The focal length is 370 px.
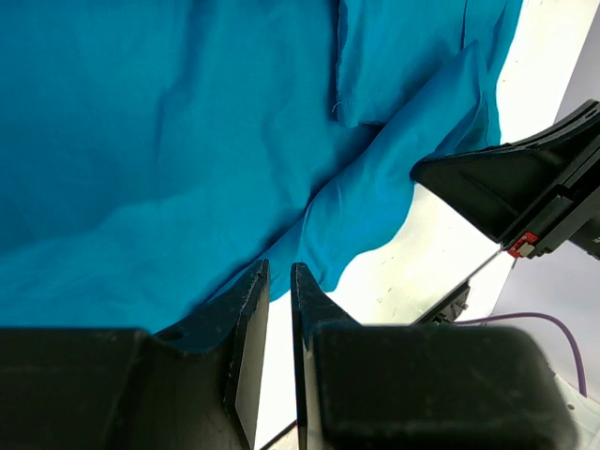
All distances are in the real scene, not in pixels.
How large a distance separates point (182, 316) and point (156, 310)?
0.74 inches

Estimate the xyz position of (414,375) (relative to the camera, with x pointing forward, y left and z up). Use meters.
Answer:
(0.032, -0.011, -0.013)

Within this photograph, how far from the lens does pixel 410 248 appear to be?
385 millimetres

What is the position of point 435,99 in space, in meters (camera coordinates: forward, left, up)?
(0.253, -0.099, 0.089)

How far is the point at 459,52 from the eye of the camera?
265 mm

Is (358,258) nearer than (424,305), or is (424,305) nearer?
(358,258)

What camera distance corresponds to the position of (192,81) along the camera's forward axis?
15.9 centimetres

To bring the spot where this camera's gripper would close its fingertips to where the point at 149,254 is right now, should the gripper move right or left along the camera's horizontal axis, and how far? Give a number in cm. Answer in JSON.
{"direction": "left", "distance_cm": 6.7}

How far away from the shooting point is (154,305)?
0.202 m

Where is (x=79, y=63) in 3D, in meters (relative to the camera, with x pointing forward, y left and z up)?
(0.130, 0.077, 0.059)

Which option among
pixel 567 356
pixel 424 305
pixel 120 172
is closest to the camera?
pixel 120 172

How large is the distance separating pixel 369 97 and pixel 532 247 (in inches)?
5.63

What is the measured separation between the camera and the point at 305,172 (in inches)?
8.96

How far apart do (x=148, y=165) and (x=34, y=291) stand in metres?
0.073

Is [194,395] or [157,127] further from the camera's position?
[157,127]

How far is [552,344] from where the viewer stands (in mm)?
713

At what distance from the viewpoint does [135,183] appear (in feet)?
0.538

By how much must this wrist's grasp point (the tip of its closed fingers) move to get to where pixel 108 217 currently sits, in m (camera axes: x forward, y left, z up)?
(0.014, 0.077, 0.022)

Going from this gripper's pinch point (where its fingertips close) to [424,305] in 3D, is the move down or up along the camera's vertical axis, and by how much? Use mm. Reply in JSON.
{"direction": "down", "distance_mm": 87}

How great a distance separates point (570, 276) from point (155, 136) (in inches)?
29.08

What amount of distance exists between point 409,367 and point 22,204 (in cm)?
15.8

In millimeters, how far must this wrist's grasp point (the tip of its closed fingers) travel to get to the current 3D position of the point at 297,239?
89

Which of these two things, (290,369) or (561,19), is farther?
(561,19)

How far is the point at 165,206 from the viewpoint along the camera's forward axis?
179 millimetres

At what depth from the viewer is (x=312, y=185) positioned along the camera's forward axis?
0.777 feet

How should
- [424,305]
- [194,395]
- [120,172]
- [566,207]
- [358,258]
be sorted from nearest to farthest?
[194,395]
[120,172]
[566,207]
[358,258]
[424,305]
